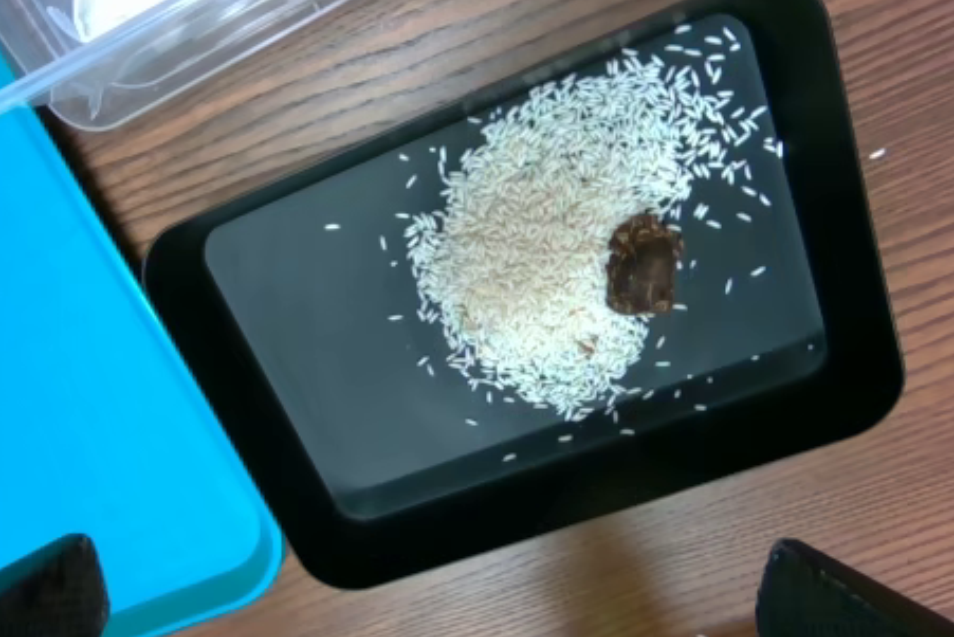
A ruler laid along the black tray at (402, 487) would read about 28.3 cm.
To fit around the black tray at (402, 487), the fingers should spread 19.3 cm.
